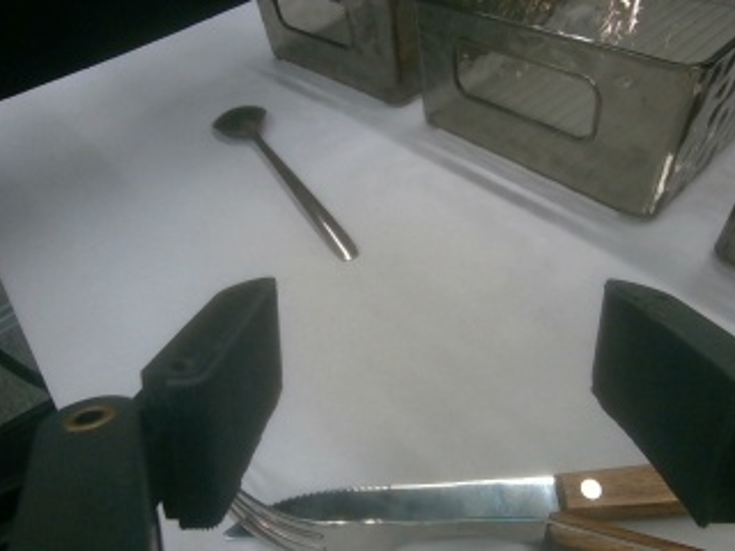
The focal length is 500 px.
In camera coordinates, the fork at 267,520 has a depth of 0.161 m.
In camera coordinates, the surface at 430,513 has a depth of 0.157 m.
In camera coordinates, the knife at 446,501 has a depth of 0.160 m.
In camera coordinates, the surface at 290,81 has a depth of 0.379 m.
